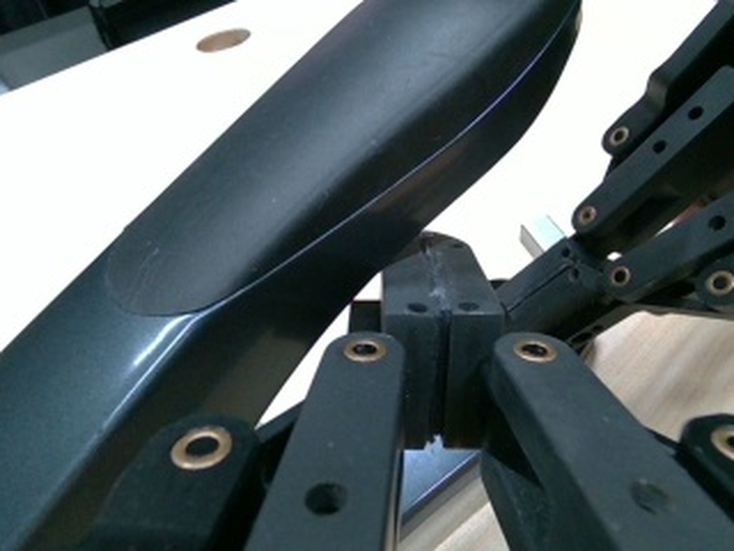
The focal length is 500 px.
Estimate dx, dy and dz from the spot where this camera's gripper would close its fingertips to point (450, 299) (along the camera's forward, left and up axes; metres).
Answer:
(-0.026, 0.000, -0.002)

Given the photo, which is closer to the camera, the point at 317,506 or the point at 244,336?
the point at 317,506

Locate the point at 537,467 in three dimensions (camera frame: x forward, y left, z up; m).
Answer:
(0.060, -0.021, -0.023)

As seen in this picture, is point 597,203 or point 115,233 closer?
point 597,203

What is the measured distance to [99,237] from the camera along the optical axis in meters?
0.269

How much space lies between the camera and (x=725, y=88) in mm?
106

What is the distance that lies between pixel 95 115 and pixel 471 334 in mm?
388

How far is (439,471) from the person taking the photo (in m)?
0.142

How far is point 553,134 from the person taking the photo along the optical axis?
269 millimetres

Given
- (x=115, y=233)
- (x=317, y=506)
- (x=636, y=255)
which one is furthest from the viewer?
(x=115, y=233)

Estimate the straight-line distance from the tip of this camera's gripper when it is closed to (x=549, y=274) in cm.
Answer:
4.2

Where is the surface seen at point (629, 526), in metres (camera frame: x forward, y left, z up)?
(0.045, -0.024, -0.023)

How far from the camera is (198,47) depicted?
1.435 ft

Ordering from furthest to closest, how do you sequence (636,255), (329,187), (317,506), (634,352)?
1. (634,352)
2. (636,255)
3. (329,187)
4. (317,506)

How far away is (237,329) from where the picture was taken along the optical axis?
0.085 meters

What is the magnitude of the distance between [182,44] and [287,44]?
4.26 inches

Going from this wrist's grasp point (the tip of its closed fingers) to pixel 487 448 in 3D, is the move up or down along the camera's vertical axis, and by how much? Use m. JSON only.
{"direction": "down", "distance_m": 0.027}

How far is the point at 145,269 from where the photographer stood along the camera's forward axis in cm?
8.8

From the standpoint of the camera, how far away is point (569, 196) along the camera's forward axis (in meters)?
0.233

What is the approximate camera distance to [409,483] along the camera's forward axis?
141mm

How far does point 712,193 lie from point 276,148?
0.365 ft

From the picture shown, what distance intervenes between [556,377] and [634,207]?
7.8cm

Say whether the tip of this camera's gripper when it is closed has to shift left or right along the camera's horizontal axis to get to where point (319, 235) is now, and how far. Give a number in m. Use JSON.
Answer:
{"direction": "left", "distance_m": 0.022}

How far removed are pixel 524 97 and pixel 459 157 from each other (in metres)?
0.016

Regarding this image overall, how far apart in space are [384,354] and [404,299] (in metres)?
0.015

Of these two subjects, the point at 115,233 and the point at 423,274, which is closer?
the point at 423,274

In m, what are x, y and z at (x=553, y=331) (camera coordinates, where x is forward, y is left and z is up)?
(0.138, -0.053, -0.016)
